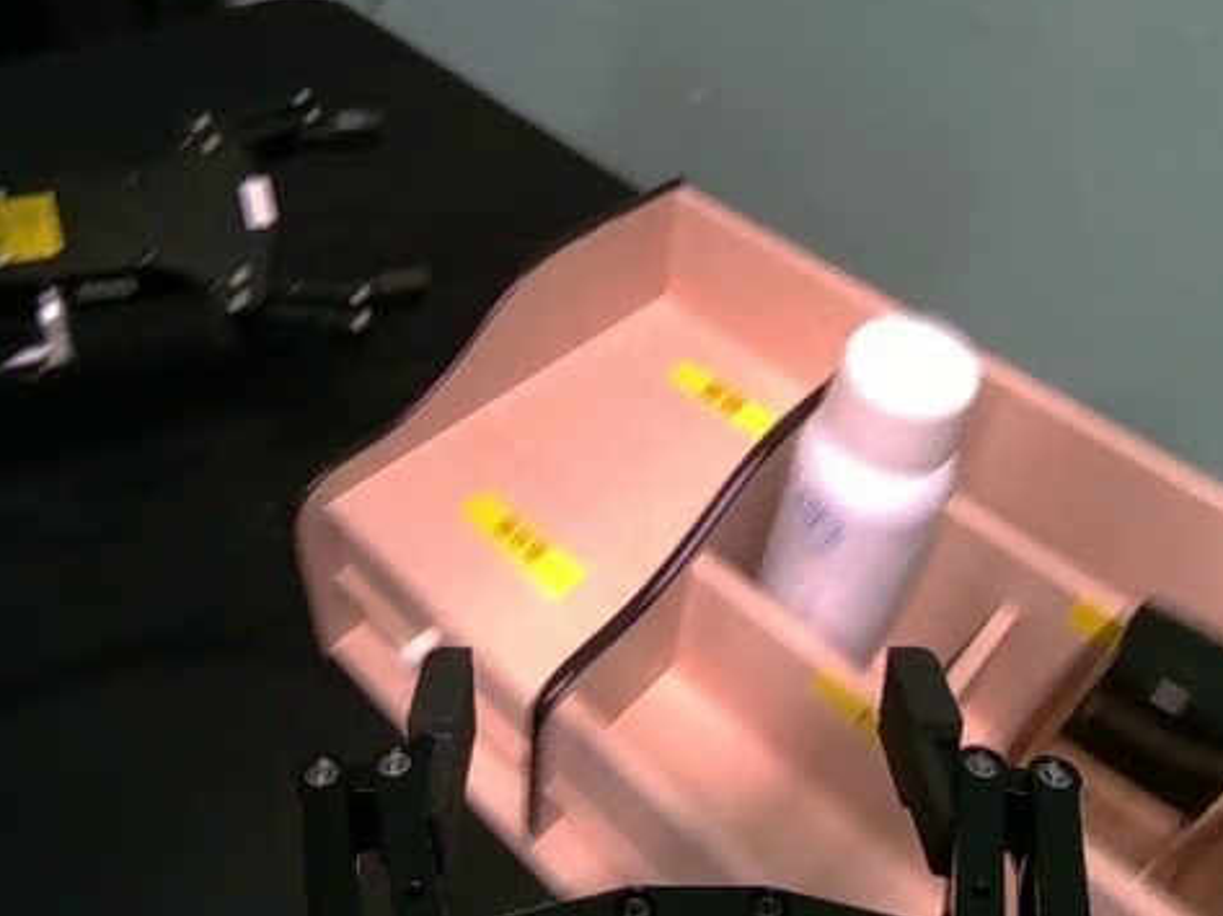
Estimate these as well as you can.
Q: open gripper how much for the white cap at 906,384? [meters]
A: Maybe 0.032 m.
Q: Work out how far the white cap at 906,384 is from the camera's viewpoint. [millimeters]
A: 252 mm or so.
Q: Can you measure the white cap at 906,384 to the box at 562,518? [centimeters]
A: Best guess: 13.8 cm.
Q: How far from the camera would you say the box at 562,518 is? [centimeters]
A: The box at 562,518 sits about 34.4 cm away.
